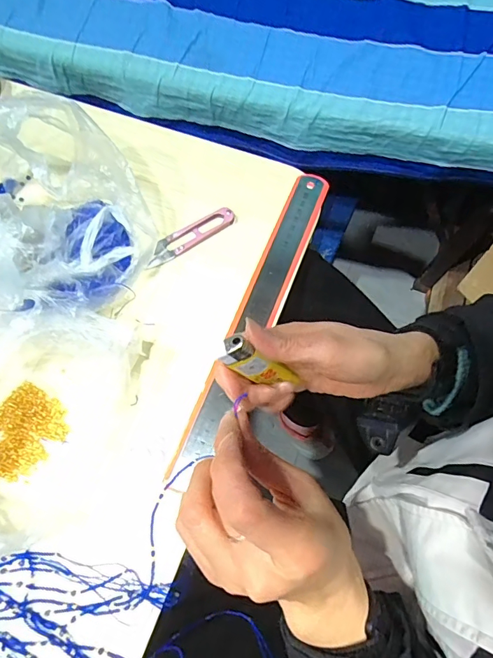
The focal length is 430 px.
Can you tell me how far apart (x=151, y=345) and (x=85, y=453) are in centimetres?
10.4

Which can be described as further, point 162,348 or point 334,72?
point 334,72

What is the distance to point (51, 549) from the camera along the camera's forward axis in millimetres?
326

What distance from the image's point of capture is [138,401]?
1.198ft

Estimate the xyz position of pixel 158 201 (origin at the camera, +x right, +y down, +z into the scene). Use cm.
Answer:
(-8.9, -12.9, 43.4)

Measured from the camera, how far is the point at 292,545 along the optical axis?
0.184m

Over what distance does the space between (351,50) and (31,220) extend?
0.447m

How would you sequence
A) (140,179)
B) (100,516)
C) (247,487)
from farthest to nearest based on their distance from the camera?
(140,179), (100,516), (247,487)

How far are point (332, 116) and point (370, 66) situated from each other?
0.081 meters

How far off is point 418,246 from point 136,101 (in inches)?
25.79

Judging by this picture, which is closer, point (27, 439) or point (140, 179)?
point (27, 439)

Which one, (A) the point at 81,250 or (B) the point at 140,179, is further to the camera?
(B) the point at 140,179

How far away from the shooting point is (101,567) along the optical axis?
0.322 meters

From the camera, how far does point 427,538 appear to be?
0.272 meters

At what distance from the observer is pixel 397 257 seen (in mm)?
955

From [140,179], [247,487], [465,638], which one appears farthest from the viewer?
[140,179]

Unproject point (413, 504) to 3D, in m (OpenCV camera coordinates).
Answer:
(0.116, 0.121, 0.295)

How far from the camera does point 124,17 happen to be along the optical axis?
566 millimetres

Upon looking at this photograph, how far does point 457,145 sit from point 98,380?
483 mm

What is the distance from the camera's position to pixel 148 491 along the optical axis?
0.339 m

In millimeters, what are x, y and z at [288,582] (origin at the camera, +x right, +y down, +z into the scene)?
(19, 112, 189)

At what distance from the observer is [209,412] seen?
360 millimetres

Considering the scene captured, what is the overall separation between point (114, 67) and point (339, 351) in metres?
0.523
